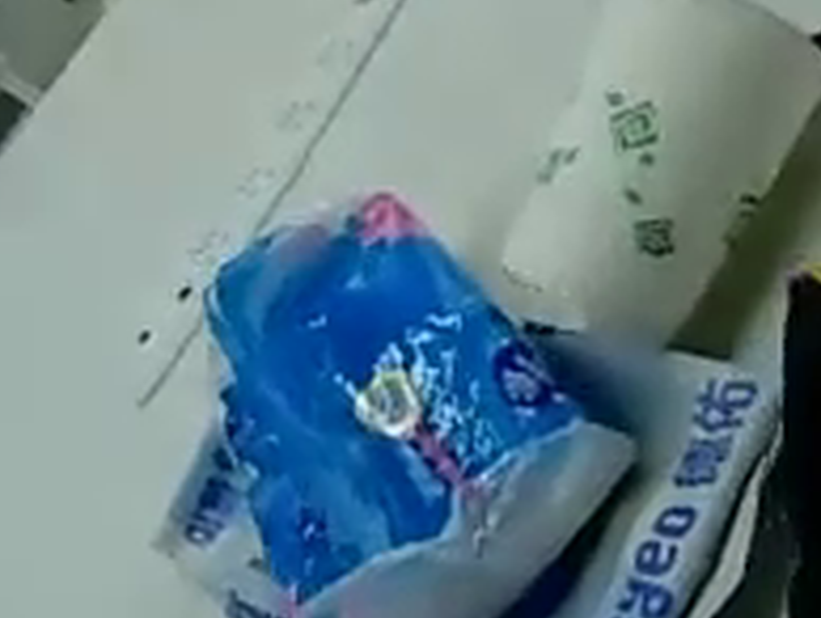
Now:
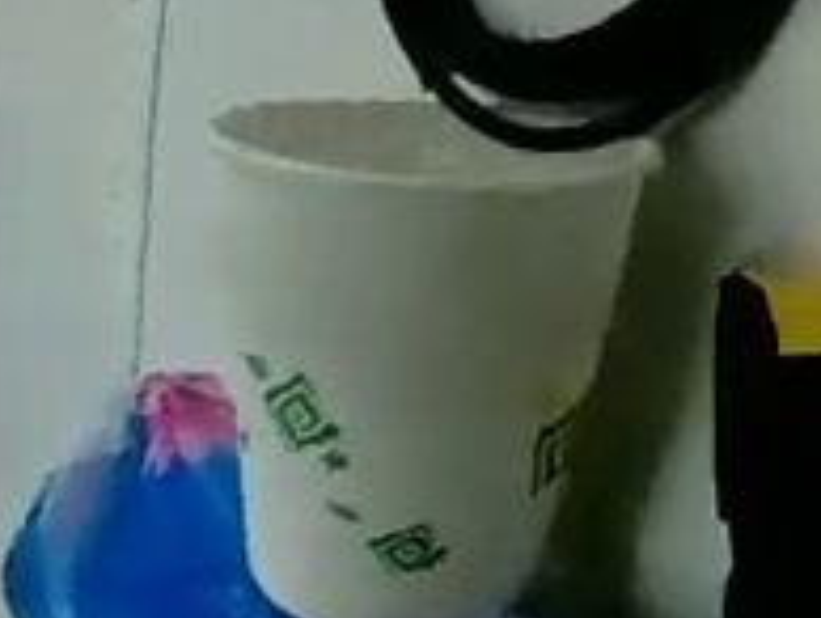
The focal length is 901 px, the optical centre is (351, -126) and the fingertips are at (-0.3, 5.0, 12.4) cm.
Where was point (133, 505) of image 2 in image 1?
[339, 268]
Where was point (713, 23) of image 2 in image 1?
out of view
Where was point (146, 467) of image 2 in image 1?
[360, 244]
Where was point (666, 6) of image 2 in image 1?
out of view
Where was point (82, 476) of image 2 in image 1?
[303, 238]
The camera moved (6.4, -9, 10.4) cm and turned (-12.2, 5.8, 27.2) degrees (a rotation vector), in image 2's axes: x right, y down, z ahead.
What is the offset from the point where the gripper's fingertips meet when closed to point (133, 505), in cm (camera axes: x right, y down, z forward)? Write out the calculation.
In image 1: (339, 268)
Lens distortion: too large to triangulate
Estimated depth ≈ 16.7 cm
Right of the camera ≈ -5.1 cm
Down from the camera ≈ 14.7 cm
From the fingertips = (right, down, depth) - fingertips = (-5.1, 14.7, 16.7) - (-0.3, 5.0, 12.4) = (-4.8, 9.7, 4.3) cm
If I closed now, would that point be between the fingertips? no
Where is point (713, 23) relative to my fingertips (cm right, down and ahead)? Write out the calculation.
In image 1: out of view, so can't triangulate
Estimated depth ≈ 13.2 cm
Right of the camera ≈ 5.7 cm
Down from the camera ≈ 2.3 cm
From the fingertips = (right, down, depth) - fingertips = (5.7, 2.3, 13.2) - (-0.3, 5.0, 12.4) = (6.0, -2.7, 0.8) cm
If I closed now, would that point be between the fingertips? no
